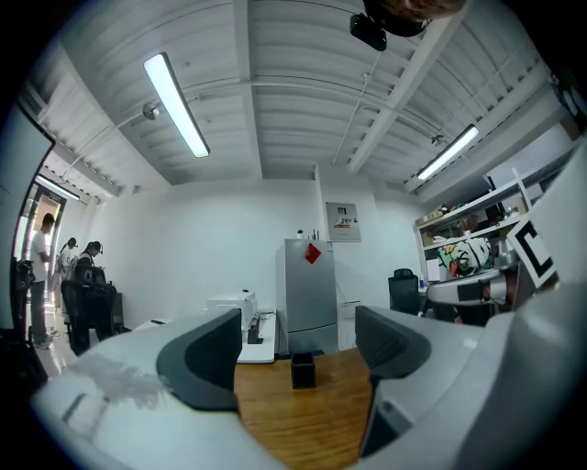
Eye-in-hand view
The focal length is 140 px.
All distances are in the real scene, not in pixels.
how far away is point (370,152) from point (228,185)
About 2.14 meters.
What's the camera depth reading for point (342,310)?
About 1.51 meters.
Check whether point (370,152) lies at a greater depth than point (309,180).
No.
From the camera's point of view, is point (228,185) more than 3 meters away?
No.
Could you estimate how much farther point (217,152) is from the camera than point (322,250)?
About 0.35 meters.
